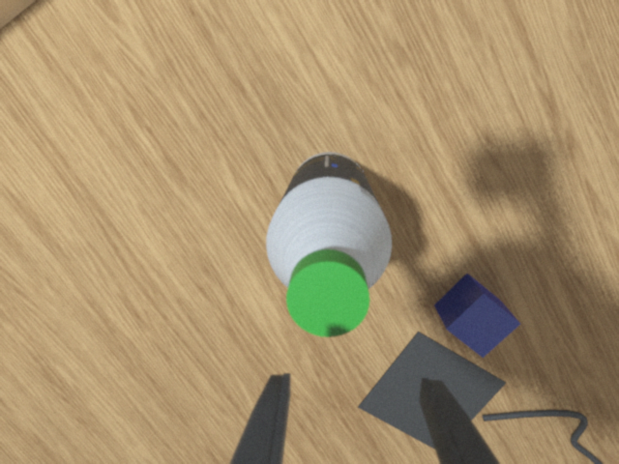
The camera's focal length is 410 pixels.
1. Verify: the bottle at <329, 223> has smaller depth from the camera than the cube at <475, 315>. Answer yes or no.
Yes
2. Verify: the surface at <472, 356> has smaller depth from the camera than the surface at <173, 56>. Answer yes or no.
No
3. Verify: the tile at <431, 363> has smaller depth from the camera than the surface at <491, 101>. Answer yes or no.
No
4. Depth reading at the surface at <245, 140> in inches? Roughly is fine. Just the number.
13
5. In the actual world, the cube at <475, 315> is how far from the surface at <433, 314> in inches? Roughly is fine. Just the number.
2
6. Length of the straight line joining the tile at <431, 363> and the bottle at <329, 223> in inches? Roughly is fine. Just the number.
10
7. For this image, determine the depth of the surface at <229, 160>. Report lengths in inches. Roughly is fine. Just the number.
13
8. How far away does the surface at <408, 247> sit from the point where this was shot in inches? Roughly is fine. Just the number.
14
